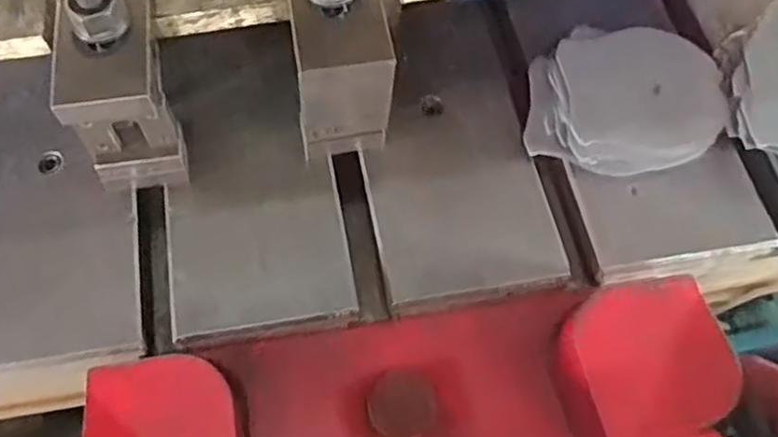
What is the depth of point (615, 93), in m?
0.635
